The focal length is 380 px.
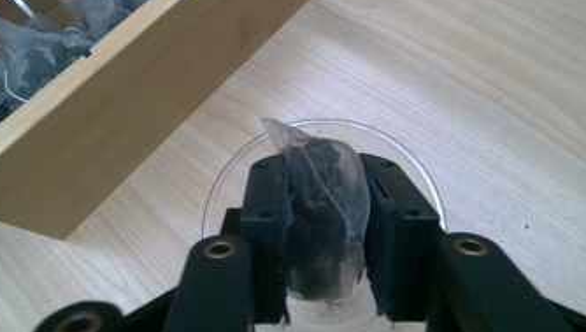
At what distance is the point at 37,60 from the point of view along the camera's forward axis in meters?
0.179

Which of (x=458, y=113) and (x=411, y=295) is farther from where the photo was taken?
(x=458, y=113)

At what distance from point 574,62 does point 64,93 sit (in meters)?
0.282

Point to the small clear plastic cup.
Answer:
(220,180)

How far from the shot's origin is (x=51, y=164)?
0.569 feet

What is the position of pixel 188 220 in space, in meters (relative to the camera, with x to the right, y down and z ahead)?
(-0.058, 0.030, 0.210)

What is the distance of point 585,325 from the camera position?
0.197ft

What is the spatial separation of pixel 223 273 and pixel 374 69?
0.204 metres

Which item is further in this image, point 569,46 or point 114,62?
point 569,46

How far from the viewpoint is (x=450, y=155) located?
8.45 inches

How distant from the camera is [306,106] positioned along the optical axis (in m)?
0.234

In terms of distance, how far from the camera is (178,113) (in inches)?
8.87

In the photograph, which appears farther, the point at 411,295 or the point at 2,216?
the point at 2,216

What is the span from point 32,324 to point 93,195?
0.071 m

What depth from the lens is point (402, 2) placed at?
10.22 inches

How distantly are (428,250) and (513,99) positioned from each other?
0.192 m

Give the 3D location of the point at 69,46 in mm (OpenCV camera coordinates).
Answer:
(-109, -58, 182)

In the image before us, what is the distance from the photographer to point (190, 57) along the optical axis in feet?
0.671
